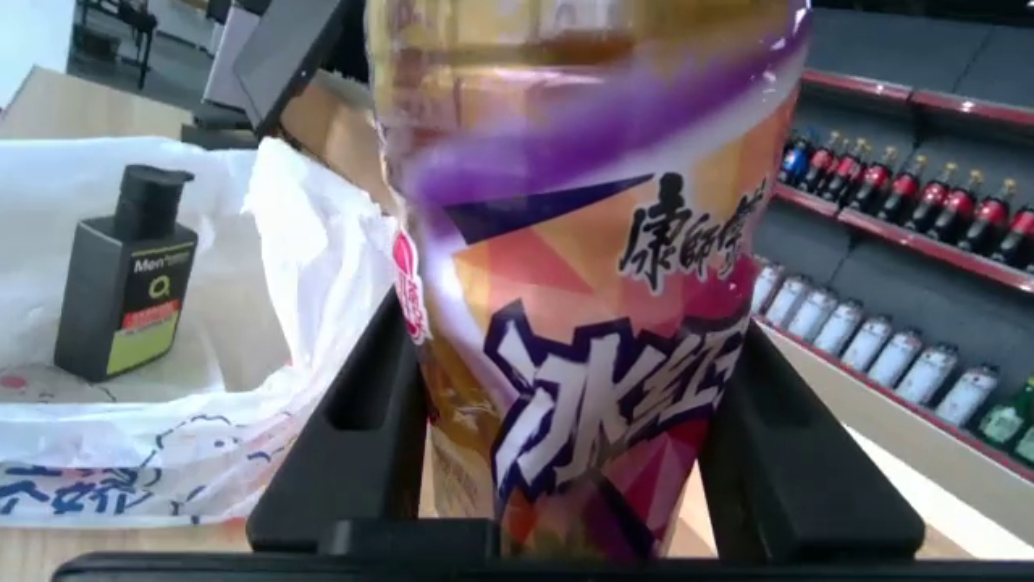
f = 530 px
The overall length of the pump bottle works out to 0.134 m.
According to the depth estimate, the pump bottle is 0.303 m from the camera.
